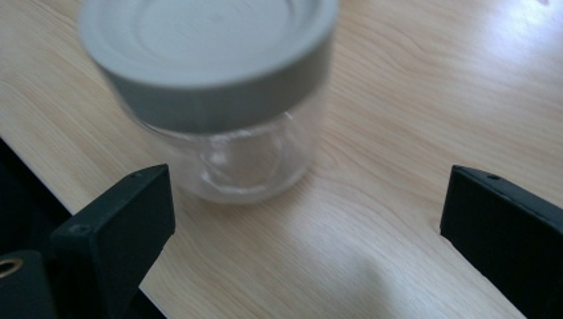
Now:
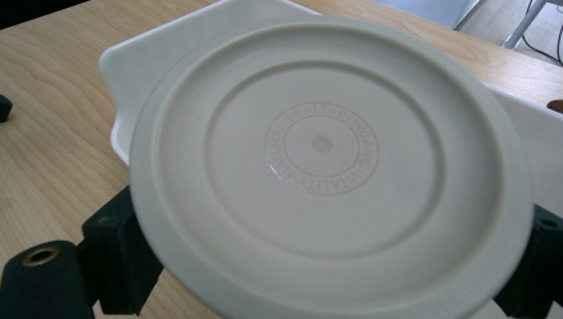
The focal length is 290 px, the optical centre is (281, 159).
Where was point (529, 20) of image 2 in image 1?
out of view
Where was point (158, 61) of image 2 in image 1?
out of view
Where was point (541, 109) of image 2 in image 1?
out of view
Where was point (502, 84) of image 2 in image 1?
out of view
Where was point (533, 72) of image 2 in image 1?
out of view
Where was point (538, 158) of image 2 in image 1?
out of view
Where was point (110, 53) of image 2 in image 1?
out of view
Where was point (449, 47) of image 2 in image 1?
out of view
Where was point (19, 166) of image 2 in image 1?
out of view
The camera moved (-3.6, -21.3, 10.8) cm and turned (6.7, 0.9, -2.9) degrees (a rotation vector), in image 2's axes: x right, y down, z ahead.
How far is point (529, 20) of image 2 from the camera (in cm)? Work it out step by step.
In image 1: out of view, so can't triangulate
Estimated depth ~ 128.7 cm
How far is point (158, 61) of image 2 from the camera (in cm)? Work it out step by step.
In image 1: out of view, so can't triangulate
Estimated depth ~ 18.2 cm
